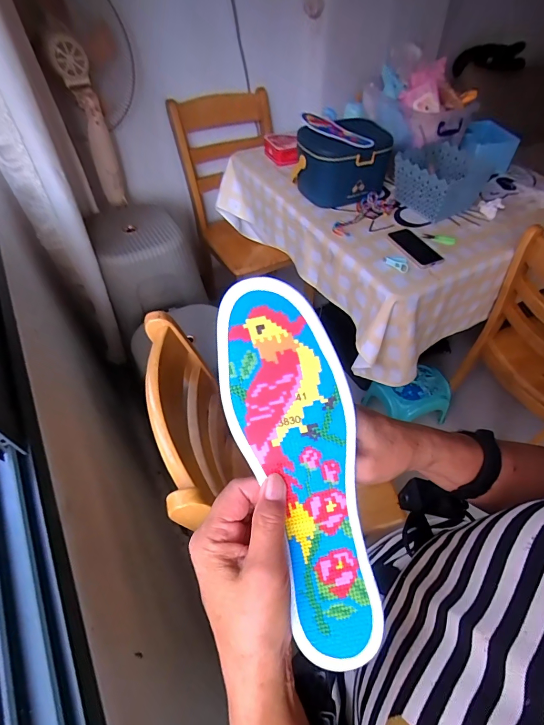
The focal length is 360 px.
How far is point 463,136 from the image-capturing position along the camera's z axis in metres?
1.36

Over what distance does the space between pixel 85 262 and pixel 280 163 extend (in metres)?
0.76

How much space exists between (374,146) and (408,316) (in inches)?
22.05

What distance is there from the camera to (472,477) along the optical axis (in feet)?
0.96

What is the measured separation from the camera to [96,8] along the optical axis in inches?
50.30

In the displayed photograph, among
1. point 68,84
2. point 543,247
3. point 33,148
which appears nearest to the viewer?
point 33,148

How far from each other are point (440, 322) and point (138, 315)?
3.260ft

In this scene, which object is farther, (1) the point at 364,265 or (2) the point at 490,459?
(1) the point at 364,265

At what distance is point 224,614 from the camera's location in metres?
0.19

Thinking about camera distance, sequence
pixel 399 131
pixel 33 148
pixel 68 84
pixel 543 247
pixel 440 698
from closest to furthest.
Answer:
pixel 440 698 → pixel 33 148 → pixel 543 247 → pixel 68 84 → pixel 399 131

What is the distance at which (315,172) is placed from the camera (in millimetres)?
1164

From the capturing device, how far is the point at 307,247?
46.84 inches

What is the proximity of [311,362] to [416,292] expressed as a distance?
2.727 ft

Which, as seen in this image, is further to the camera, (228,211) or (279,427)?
(228,211)

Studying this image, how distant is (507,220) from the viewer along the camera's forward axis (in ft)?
3.93

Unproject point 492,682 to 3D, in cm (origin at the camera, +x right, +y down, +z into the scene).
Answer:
(11.6, 16.7, 15.6)

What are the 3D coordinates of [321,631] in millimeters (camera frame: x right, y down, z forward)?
(33, 174, 209)

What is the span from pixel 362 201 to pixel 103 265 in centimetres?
82.2

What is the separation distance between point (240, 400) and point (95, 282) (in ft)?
3.60

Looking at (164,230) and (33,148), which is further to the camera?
(164,230)

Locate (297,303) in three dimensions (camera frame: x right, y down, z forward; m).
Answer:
(0.017, -0.032, 0.214)

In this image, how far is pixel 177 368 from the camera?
80.7cm

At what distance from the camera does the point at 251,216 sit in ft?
5.00
